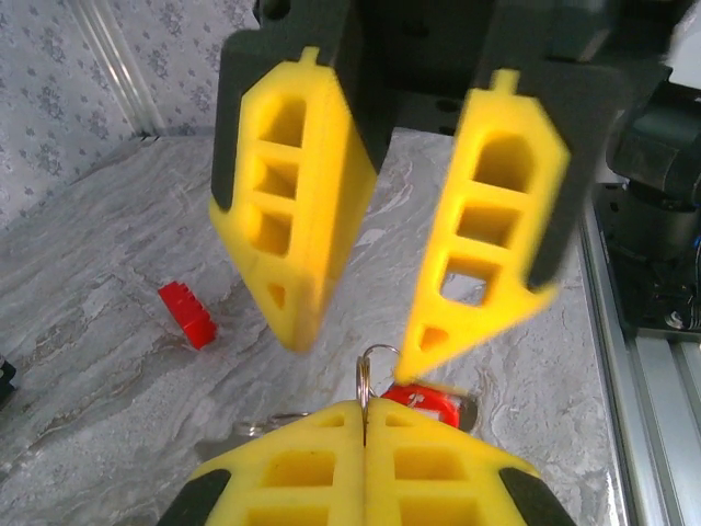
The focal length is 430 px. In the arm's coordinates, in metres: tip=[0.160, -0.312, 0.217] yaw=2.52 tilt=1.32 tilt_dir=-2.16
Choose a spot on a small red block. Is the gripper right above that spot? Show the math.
Small red block: at (185, 317)
Going straight down, the gripper lands: below the image
Offset right in the image ≈ -0.175 m
Offset up in the image ≈ 0.201 m
Image right, in the arm's axes = (cos(yaw), sin(yaw)) = (cos(2.52), sin(2.52)) = (-0.813, 0.582)
Image up, in the arm's axes = (-sin(yaw), cos(yaw)) = (-0.582, -0.813)
Move = offset right · image right + offset up · image up = -0.175 · (-0.813, 0.582) + 0.201 · (-0.582, -0.813) = (0.025, -0.265) m
New position = tip + move = (0.160, -0.312) + (0.025, -0.265) = (0.185, -0.577) m
Distance to move = √(0.025² + (-0.265)²) = 0.266 m
Lined up (within 0.02 m)? 0.266 ≥ 0.02, so no
